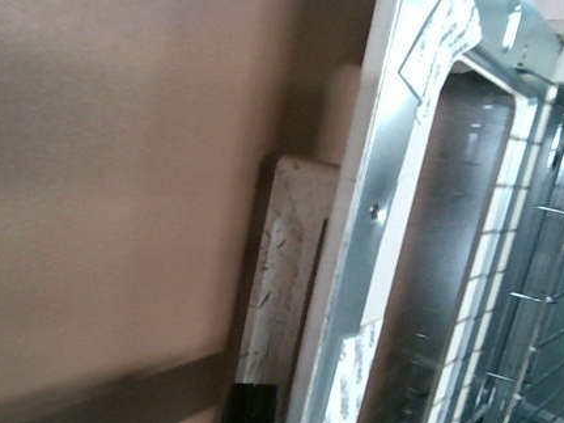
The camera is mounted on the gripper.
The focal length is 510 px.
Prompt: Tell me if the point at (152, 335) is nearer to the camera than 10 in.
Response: Yes

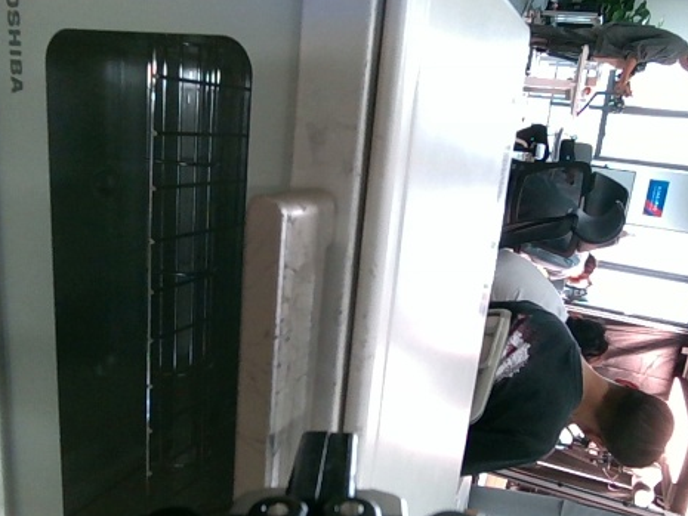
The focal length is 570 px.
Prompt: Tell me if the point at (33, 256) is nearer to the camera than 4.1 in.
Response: No

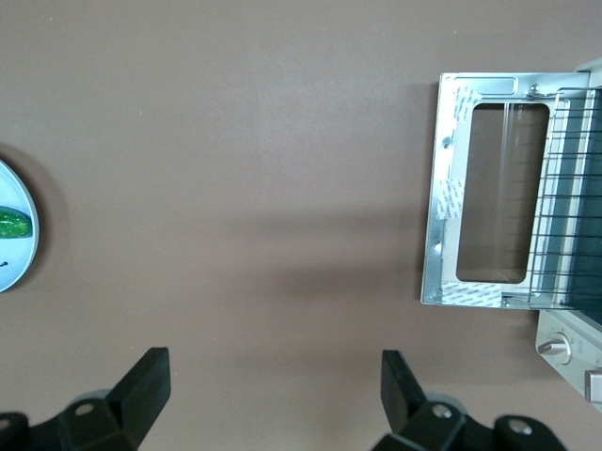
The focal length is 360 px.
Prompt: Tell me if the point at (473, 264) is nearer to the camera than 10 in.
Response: No

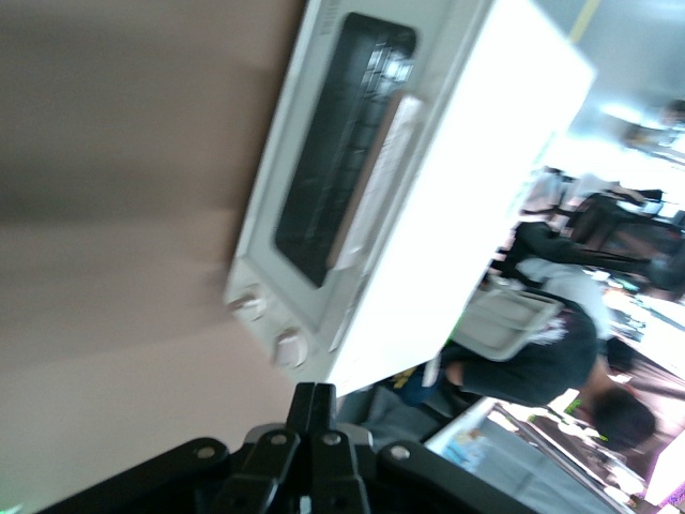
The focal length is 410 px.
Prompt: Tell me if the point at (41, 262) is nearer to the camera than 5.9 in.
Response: No

